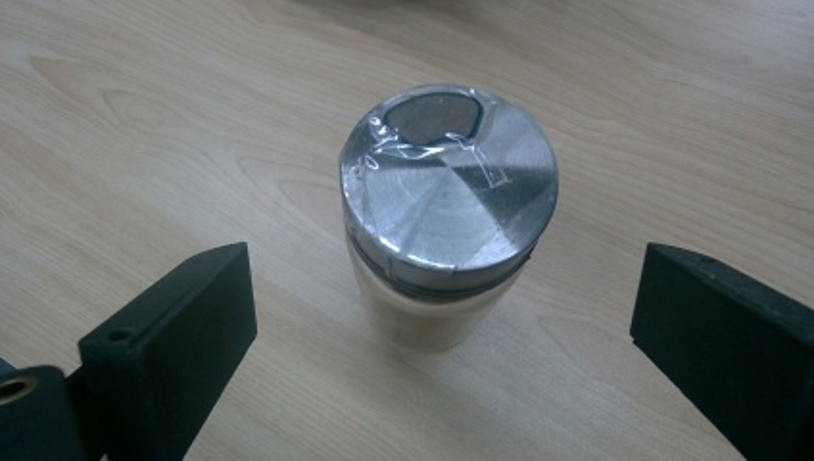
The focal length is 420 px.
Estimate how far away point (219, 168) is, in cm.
21.6
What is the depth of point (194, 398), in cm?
7.0
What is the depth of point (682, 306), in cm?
8.1
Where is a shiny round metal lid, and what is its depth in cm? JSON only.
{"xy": [448, 166], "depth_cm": 9.8}
